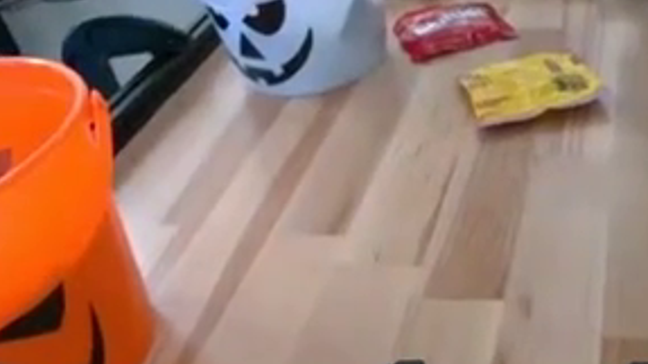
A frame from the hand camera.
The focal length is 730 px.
**camera distance: the point at <143, 310> less than the point at <328, 26>? Format: JSON**
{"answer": true}

**Estimate the camera's range to the point at <238, 301>. Measure in millimeters. Format: JSON**
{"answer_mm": 366}

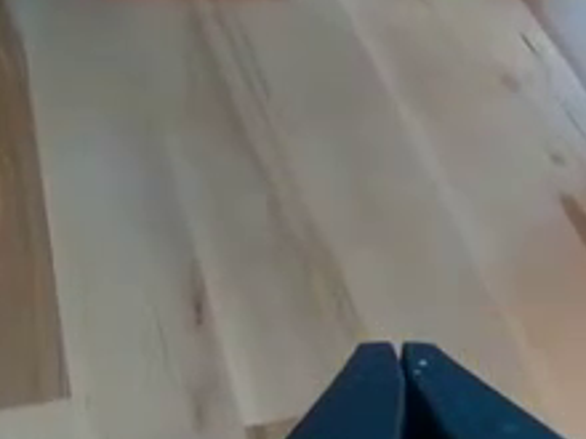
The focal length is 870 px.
**camera distance: the point at <526, 381> less than the point at <241, 147>? Format: JSON**
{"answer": true}

**Estimate the camera's range to the point at <307, 280>. Measure in millimeters. Format: JSON**
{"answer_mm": 277}

